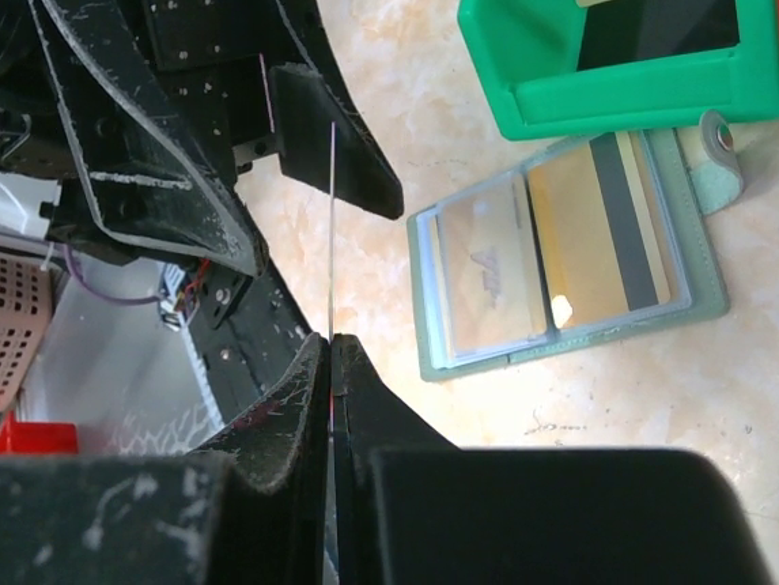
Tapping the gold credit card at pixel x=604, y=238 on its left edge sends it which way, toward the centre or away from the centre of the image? away from the centre
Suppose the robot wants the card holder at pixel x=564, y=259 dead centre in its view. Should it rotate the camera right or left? right
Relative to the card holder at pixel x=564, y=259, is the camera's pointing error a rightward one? no
